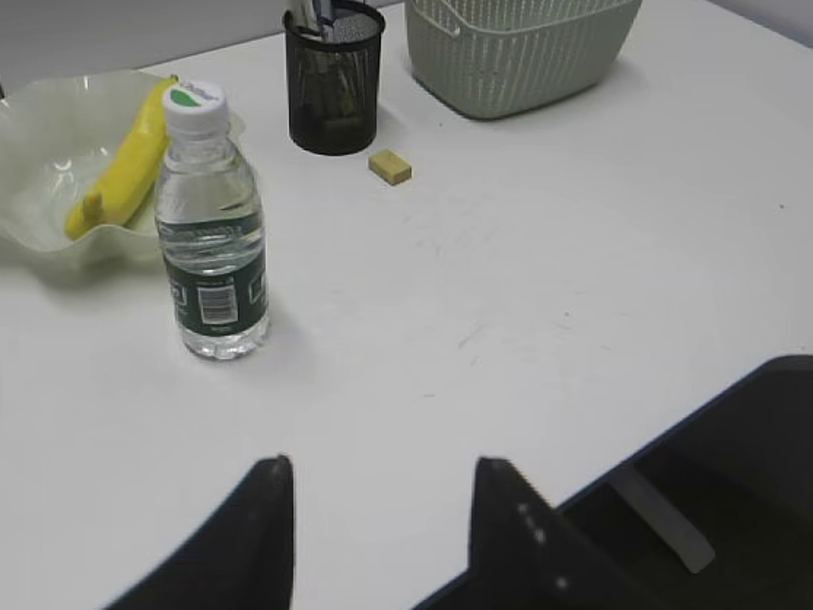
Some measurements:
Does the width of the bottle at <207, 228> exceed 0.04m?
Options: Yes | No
Yes
